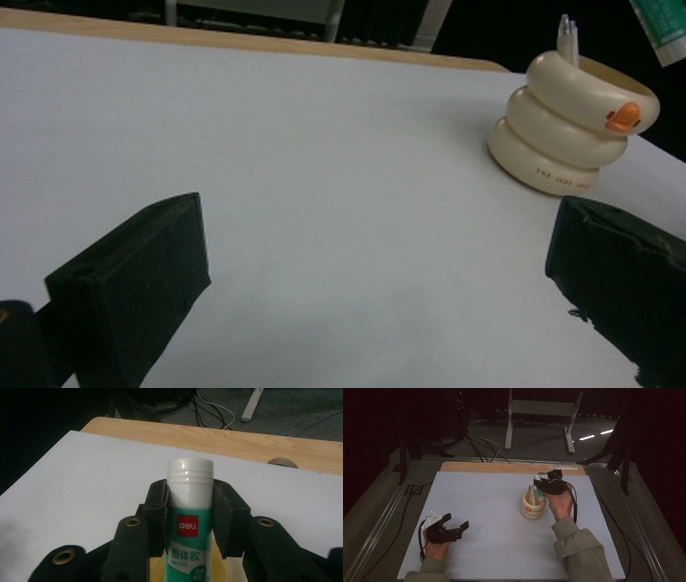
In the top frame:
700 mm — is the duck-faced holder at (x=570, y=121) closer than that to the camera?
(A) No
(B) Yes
B
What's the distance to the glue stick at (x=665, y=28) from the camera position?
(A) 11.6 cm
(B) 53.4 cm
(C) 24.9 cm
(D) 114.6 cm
C
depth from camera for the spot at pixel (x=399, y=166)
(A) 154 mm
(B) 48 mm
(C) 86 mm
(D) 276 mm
D
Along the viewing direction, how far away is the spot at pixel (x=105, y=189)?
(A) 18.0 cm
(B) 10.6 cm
A
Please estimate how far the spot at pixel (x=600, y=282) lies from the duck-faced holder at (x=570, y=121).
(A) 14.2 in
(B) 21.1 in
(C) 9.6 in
C
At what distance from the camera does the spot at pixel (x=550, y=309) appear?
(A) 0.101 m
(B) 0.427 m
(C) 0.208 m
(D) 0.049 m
C
